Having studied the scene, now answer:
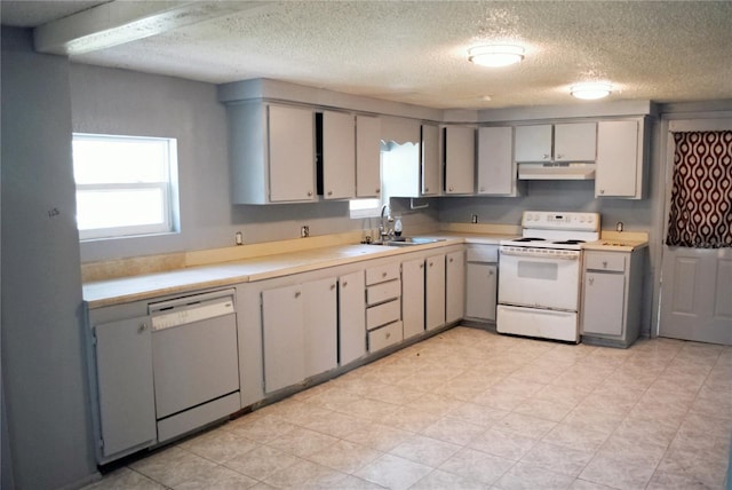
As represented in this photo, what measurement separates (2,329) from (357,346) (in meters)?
2.59

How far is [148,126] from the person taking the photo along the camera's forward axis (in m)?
3.93

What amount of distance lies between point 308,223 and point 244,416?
1851 millimetres

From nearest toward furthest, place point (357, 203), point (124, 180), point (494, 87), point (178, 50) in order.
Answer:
point (178, 50) → point (124, 180) → point (494, 87) → point (357, 203)

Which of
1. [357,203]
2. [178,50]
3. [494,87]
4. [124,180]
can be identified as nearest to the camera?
[178,50]

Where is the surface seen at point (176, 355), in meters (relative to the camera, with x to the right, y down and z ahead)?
(-1.08, 0.63, 3.42)

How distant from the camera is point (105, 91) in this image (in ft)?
12.1

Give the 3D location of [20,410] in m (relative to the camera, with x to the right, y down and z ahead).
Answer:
(-1.62, 0.77, 2.80)

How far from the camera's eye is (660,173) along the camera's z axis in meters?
5.71

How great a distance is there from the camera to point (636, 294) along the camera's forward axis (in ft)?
18.4

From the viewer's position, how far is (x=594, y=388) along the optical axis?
4.36m

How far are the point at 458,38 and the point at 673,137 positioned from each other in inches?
138

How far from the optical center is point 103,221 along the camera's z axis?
12.5 ft

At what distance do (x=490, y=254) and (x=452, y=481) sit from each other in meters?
3.19

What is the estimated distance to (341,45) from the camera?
127 inches

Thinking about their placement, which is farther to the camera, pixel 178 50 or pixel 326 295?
pixel 326 295

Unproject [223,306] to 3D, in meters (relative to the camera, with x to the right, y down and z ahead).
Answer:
(-0.87, 0.37, 3.65)

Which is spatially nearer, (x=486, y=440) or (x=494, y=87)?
(x=486, y=440)

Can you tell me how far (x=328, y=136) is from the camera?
4.83 meters

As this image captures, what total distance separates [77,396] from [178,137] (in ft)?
6.16

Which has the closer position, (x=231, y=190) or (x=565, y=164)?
(x=231, y=190)

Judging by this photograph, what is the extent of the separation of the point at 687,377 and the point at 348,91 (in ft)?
11.3

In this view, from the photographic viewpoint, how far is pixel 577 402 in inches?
161
